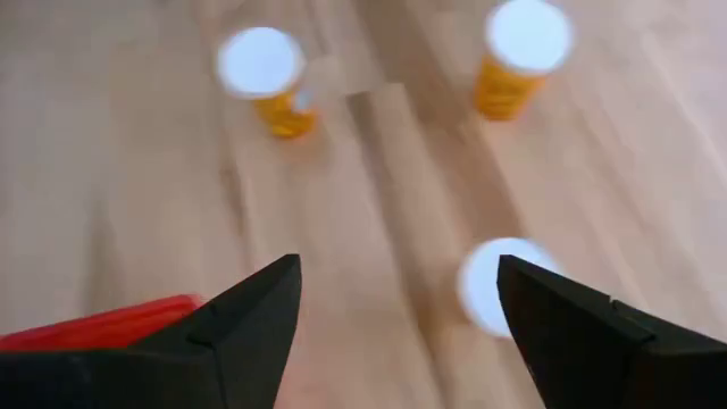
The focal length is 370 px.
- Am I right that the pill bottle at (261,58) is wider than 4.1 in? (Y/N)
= N
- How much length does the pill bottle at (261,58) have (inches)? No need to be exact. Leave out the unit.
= 3
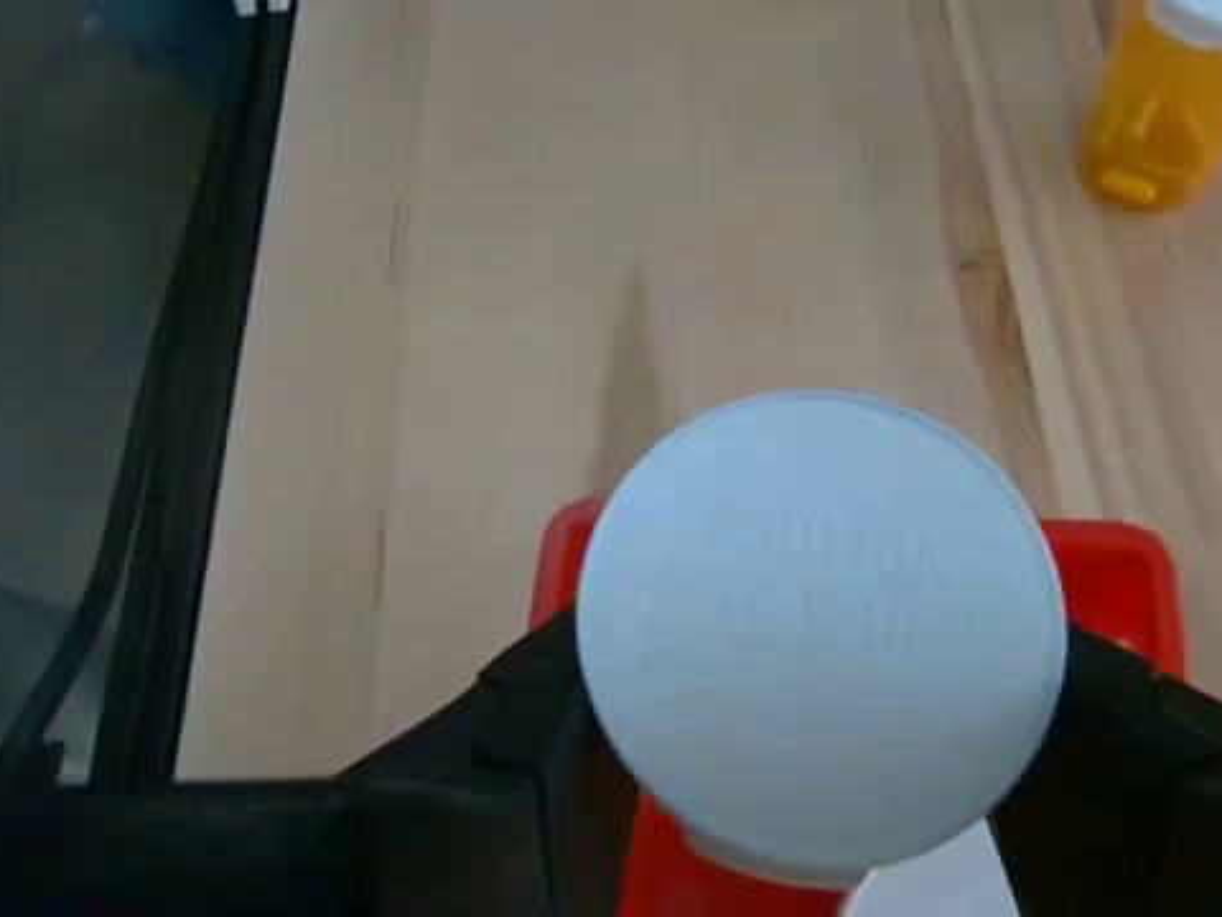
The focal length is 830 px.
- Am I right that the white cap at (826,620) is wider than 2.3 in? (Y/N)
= N
